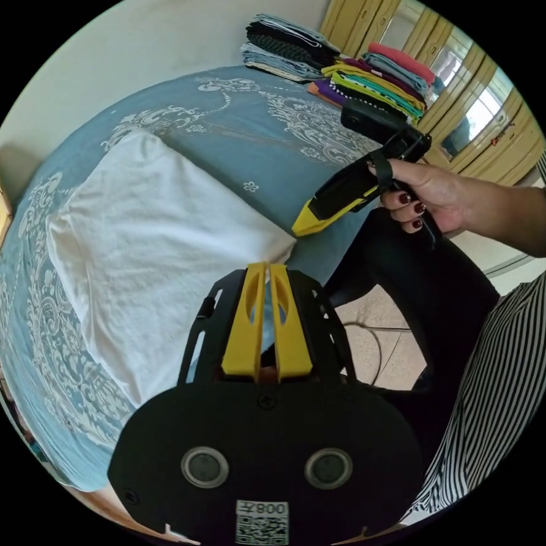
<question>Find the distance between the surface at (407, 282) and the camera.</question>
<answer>274 mm.</answer>
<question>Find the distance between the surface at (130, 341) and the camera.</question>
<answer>159 mm.</answer>
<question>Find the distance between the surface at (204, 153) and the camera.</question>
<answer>260 mm.</answer>
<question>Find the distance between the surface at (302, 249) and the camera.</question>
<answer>242 mm.</answer>
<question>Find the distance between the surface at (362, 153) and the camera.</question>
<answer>358 mm.</answer>
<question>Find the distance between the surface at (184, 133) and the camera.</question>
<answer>271 mm.</answer>
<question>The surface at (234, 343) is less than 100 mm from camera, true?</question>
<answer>Yep.</answer>
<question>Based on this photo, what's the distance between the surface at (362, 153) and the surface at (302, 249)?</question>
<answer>363 mm.</answer>
